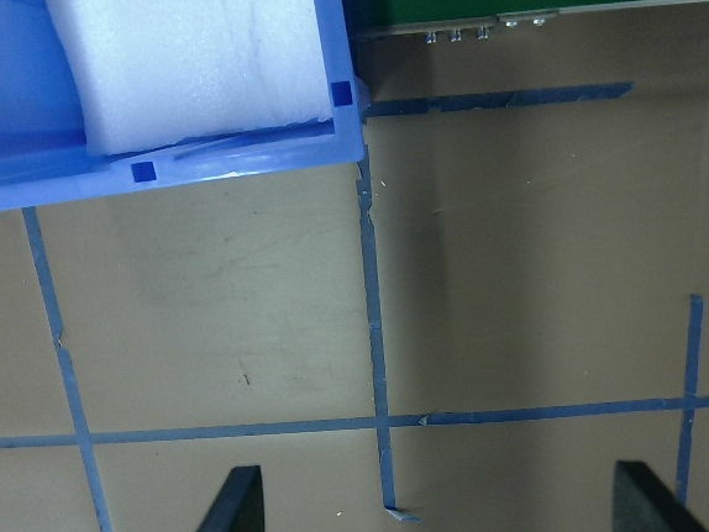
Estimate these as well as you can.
### In which direction and by how much should the end effector translate sideways to align with the blue bin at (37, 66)? Measure in millimeters.
218 millimeters to the left

### How deep is the blue bin relative to the fingertips, in the gripper's pointing direction? Measure in millimeters.
~188 millimeters

